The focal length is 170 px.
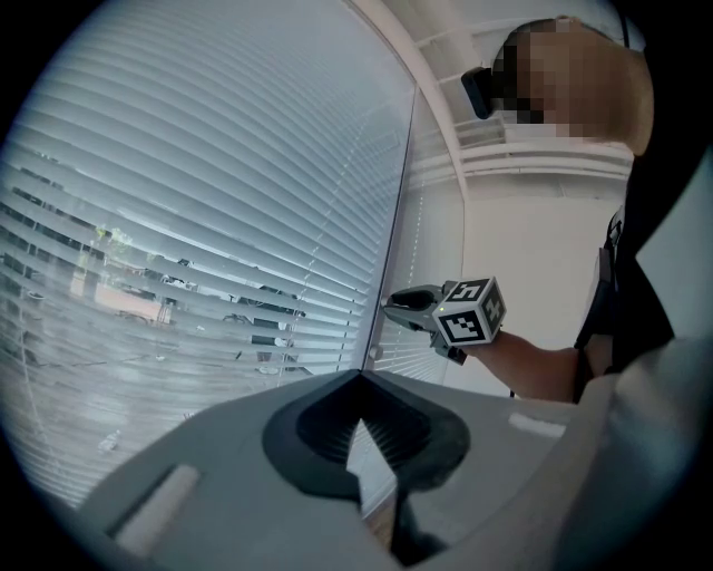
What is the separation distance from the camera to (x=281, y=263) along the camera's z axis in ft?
0.708

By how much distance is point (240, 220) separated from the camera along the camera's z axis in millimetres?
169

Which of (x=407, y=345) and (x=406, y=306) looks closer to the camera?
(x=406, y=306)

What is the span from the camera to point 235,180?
155 millimetres

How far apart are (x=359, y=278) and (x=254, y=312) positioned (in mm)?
203

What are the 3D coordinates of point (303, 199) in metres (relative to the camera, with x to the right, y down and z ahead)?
(-0.083, -0.129, 0.230)

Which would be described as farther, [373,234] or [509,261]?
[509,261]

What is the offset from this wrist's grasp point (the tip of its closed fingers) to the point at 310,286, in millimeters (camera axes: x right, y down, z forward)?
(-83, -51, 144)

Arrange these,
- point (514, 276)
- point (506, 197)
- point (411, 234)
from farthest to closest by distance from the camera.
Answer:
point (506, 197)
point (514, 276)
point (411, 234)

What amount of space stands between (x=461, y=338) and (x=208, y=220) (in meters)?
0.345

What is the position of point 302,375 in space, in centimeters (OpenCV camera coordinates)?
(-9.2, 14.8, 24.9)

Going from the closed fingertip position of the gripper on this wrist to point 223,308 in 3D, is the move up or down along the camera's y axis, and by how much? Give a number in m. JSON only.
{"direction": "up", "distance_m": 0.026}

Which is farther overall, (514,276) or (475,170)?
(475,170)

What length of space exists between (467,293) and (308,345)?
0.811 ft

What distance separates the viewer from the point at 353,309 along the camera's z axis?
1.083 feet

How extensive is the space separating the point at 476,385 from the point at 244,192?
154.5 centimetres

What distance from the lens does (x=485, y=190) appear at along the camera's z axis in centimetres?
138.4

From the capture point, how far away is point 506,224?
118.7cm

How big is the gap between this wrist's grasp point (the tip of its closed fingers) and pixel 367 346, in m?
0.253

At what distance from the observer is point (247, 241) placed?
0.180m

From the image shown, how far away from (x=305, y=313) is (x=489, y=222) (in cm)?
175.6

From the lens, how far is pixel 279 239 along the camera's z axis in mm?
210

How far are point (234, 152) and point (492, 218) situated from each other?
185.5cm

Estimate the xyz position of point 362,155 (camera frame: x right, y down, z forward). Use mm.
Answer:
(9, -284, 316)

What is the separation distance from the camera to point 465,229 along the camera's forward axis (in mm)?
1368

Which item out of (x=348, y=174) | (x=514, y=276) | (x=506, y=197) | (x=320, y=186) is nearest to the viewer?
(x=320, y=186)

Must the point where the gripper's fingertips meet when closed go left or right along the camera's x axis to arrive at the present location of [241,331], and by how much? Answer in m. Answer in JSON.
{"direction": "left", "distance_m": 0.153}
